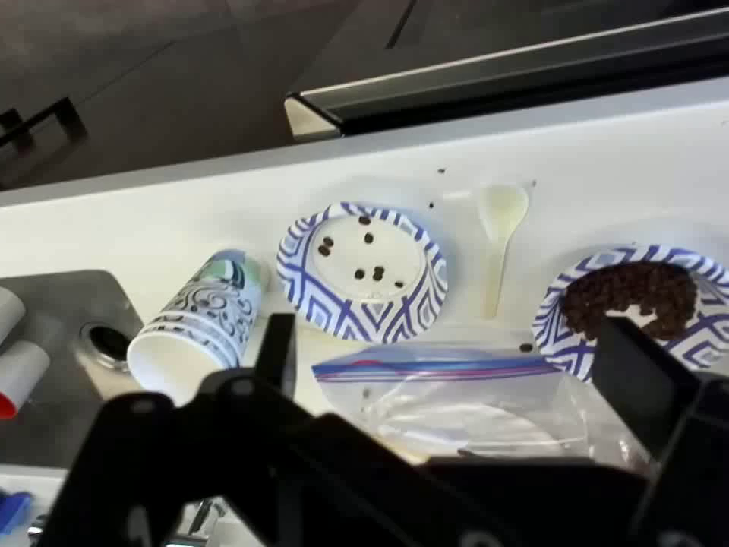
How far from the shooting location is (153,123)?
64.8cm

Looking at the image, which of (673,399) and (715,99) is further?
(715,99)

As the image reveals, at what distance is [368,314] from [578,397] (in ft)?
0.697

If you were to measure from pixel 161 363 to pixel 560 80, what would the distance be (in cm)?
38.3

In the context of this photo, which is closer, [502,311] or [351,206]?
[351,206]

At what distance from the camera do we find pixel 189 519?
2.771 feet

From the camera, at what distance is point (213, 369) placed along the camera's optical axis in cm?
44.2

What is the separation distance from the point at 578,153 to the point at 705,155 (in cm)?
8.2

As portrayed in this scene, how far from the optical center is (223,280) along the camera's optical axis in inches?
18.73

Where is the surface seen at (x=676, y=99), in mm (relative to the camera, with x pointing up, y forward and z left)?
(118, 390, -212)

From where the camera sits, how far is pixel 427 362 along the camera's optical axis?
524mm

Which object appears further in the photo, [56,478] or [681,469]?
[56,478]

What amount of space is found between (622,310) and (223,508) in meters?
0.660

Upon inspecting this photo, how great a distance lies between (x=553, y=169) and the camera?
42.2 cm

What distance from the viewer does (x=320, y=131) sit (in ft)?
1.592

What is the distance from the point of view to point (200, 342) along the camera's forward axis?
0.419 metres

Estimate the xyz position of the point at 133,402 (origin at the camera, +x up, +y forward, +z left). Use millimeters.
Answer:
(-25, 104, 44)
